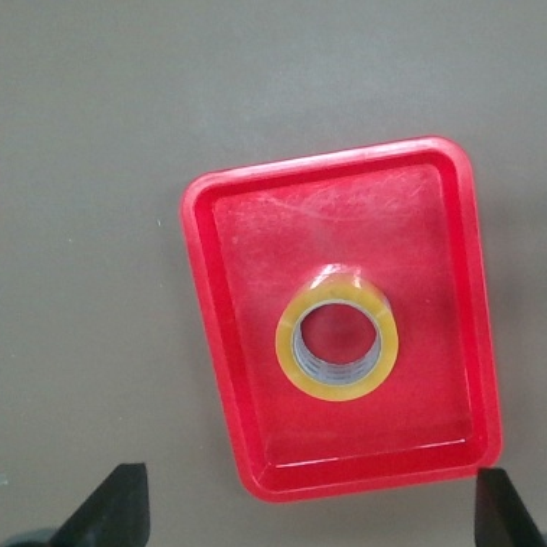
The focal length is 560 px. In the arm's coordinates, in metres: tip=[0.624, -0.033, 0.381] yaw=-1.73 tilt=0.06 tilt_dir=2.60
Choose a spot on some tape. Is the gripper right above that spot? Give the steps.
Tape: at (326, 380)
Spot straight below the gripper: (348, 270)
Offset right in the picture ≈ -0.021 m
Offset up in the picture ≈ -0.098 m
Picture right, in the arm's axes = (cos(yaw), sin(yaw)) = (cos(-1.73), sin(-1.73)) = (-0.159, -0.987)
Picture up, in the arm's axes = (-sin(yaw), cos(yaw)) = (0.987, -0.159)
Move = offset right * picture right + offset up * picture up = -0.021 * (-0.159, -0.987) + (-0.098) * (0.987, -0.159) = (-0.093, 0.036) m
Goal = tip + move = (0.624, -0.033) + (-0.093, 0.036) = (0.531, 0.003) m
Length of the move = sqrt((-0.093)^2 + 0.036^2) = 0.100 m
Lined up (within 0.02 m)? 0.100 >= 0.02, so no
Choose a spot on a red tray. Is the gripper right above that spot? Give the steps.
Red tray: at (377, 218)
Spot straight below the gripper: (348, 270)
Offset right in the picture ≈ 0.027 m
Offset up in the picture ≈ 0.050 m
Picture right, in the arm's axes = (cos(yaw), sin(yaw)) = (cos(-1.73), sin(-1.73)) = (-0.159, -0.987)
Picture up, in the arm's axes = (-sin(yaw), cos(yaw)) = (0.987, -0.159)
Move = offset right * picture right + offset up * picture up = 0.027 * (-0.159, -0.987) + 0.050 * (0.987, -0.159) = (0.045, -0.035) m
Goal = tip + move = (0.624, -0.033) + (0.045, -0.035) = (0.669, -0.068) m
Length of the move = sqrt(0.045^2 + (-0.035)^2) = 0.057 m
Lined up (within 0.02 m)? 0.057 >= 0.02, so no
